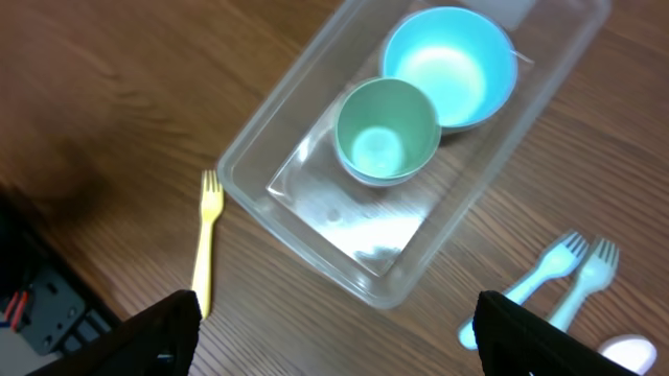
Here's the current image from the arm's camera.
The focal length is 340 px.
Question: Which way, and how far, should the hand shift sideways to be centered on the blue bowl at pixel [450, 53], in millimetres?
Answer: For the blue bowl at pixel [450, 53]: 123 mm right.

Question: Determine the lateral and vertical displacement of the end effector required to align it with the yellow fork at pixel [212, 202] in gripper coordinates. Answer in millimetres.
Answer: The alignment correction needed for the yellow fork at pixel [212, 202] in the gripper's own frame is 135 mm left and 102 mm down.

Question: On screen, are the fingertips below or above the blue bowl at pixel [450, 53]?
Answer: The fingertips appear below the blue bowl at pixel [450, 53] in the picture.

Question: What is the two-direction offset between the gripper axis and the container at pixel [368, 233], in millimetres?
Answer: To line the gripper up with the container at pixel [368, 233] in its own frame, it should move 37 mm right and 123 mm down.

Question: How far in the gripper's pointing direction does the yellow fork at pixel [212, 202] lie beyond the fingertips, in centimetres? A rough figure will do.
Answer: Looks like 26 cm.

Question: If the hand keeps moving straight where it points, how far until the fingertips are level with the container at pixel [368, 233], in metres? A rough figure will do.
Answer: About 0.23 m.

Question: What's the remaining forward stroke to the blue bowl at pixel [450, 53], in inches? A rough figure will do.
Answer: 12 in more.

